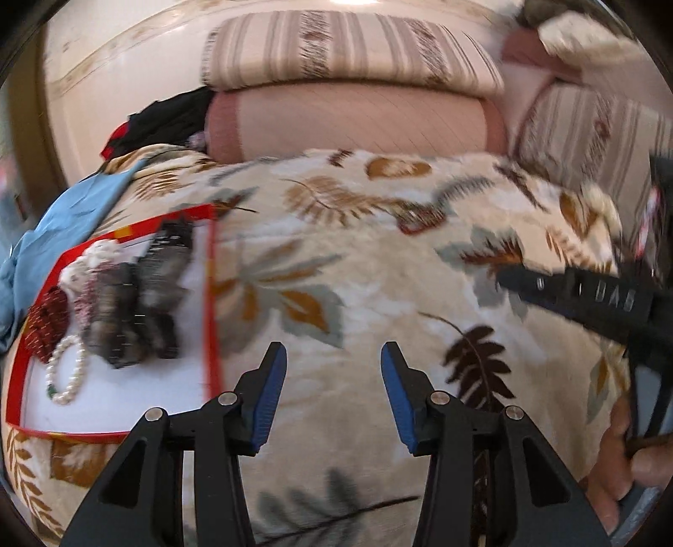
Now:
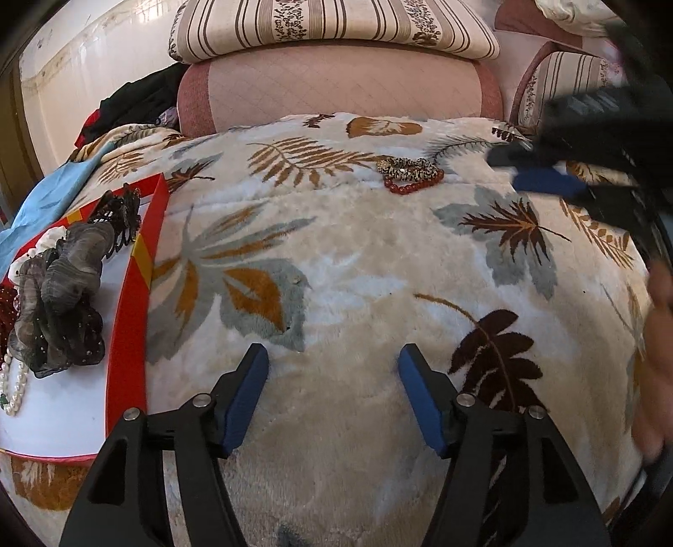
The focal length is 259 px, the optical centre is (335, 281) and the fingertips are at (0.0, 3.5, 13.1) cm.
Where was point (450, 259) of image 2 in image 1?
[446, 288]
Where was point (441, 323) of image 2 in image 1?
[437, 333]
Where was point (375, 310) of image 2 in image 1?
[392, 323]
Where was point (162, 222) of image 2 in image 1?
[214, 247]
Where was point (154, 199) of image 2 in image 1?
[208, 227]
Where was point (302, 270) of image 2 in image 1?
[338, 294]
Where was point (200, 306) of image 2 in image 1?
[261, 317]
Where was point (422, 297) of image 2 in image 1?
[424, 315]
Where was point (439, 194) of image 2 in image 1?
[441, 234]
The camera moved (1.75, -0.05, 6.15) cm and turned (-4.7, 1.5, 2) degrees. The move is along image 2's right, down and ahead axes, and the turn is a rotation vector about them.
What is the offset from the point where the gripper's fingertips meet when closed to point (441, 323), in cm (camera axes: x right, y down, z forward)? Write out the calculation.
Match in image 1: (437, 333)
Lens distortion: too large to triangulate
Depth by eye ≈ 13.0 cm
Right of the camera ≈ 5.7 cm
Down from the camera ≈ 2.2 cm
Offset = (right, down, depth) − fingertips = (5.7, 2.2, 13.0) − (0.0, 3.5, 13.1) = (5.7, -1.3, -0.1) cm
If I closed now, would that point be between the fingertips? no
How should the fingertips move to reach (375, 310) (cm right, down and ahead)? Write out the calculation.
Match in image 1: (392, 323)
Lens distortion: too large to triangulate
Depth by eye ≈ 13.7 cm
Right of the camera = (x − centre x) × depth ÷ focal length = (375 − 335) × 13.7 ÷ 259 = 2.1 cm
Down from the camera = (y − centre y) × depth ÷ focal length = (310 − 281) × 13.7 ÷ 259 = 1.5 cm
Offset = (right, down, depth) − fingertips = (2.1, 1.5, 13.7) − (0.0, 3.5, 13.1) = (2.1, -2.0, 0.6) cm
If I closed now, would that point be between the fingertips? maybe
